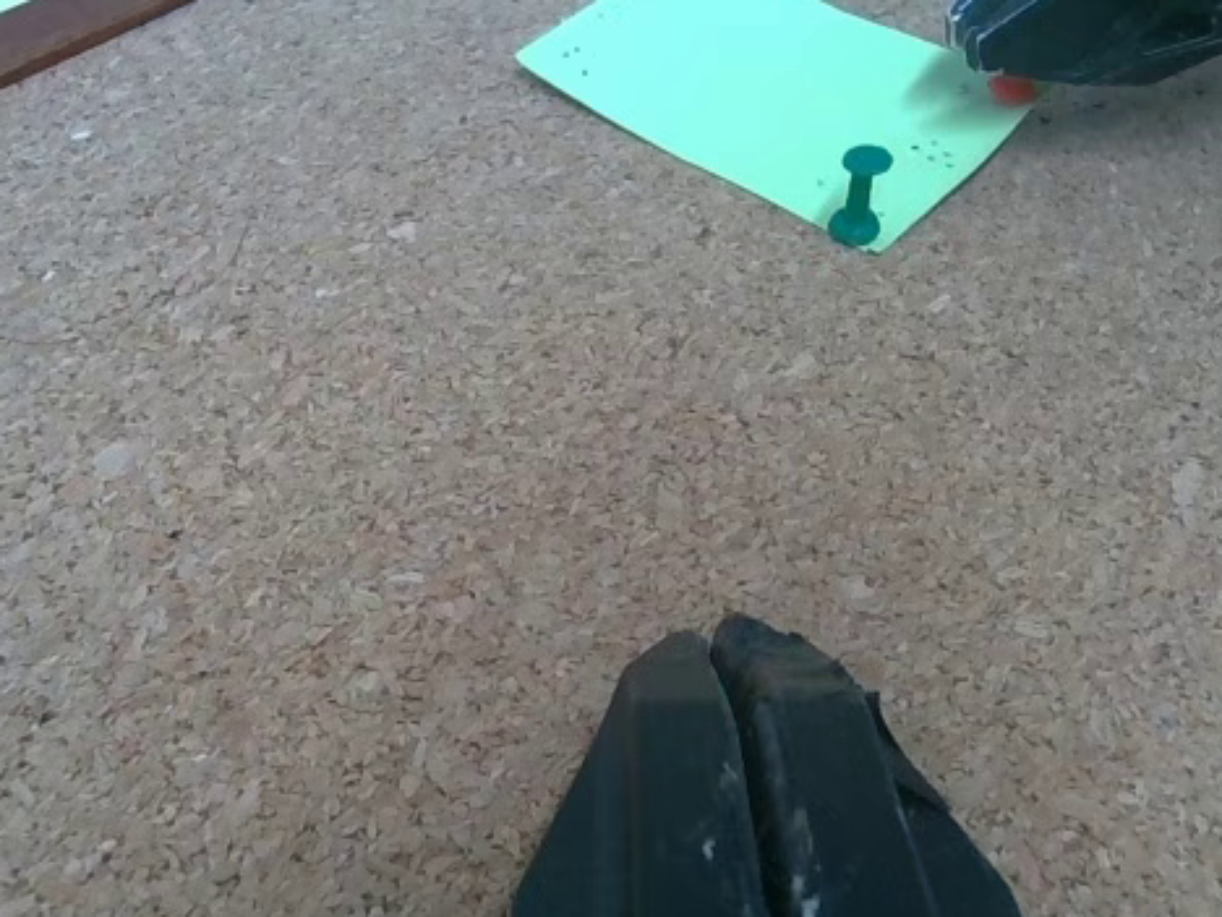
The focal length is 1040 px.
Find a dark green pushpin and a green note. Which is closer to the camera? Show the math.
Dark green pushpin: at (852, 223), depth ≈ 15.3 cm
Green note: at (706, 58), depth ≈ 18.1 cm
Depths: 15.3 < 18.1
Closer: dark green pushpin
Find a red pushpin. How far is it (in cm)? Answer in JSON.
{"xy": [1014, 92], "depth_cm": 18.0}
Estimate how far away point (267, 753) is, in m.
0.100
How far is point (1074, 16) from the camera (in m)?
0.158
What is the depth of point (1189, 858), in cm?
9.7
